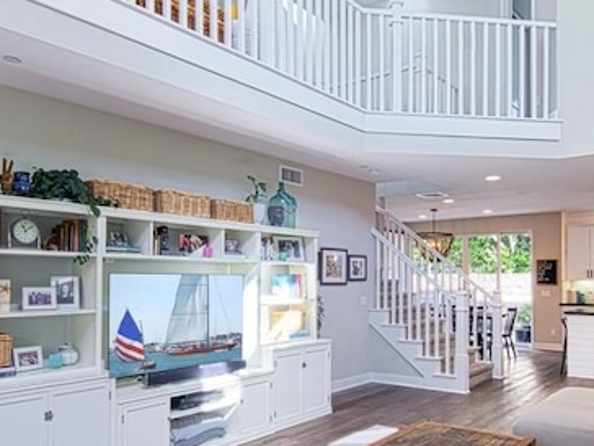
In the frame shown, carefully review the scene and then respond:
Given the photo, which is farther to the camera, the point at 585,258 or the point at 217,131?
the point at 585,258

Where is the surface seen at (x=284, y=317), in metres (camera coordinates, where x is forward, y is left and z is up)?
(5.59, 0.13, -0.98)

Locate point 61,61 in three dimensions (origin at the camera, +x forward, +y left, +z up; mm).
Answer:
(3290, 1361, 921)

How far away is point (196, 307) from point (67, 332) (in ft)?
3.32

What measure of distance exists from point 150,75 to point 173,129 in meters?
1.53

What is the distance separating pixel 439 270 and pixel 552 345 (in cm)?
475

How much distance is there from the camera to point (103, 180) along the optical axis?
4203 mm

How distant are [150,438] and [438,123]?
13.2ft

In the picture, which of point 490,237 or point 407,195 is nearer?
point 407,195

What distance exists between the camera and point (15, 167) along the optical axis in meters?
3.93

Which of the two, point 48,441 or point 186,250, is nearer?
point 48,441

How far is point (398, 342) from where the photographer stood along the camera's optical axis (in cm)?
709

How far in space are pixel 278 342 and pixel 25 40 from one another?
3359 millimetres

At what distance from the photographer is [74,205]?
12.3ft

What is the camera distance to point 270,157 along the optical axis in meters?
6.07

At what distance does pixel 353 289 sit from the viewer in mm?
7133

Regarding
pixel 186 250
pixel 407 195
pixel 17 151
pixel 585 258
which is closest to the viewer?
pixel 17 151

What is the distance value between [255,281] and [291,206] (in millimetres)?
1045

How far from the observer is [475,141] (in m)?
5.73

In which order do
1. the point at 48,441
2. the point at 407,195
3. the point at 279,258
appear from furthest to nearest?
1. the point at 407,195
2. the point at 279,258
3. the point at 48,441

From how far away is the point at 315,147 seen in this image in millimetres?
5344

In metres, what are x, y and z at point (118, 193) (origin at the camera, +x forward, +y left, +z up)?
(4.13, 1.32, 0.21)

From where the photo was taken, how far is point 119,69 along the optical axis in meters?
3.39
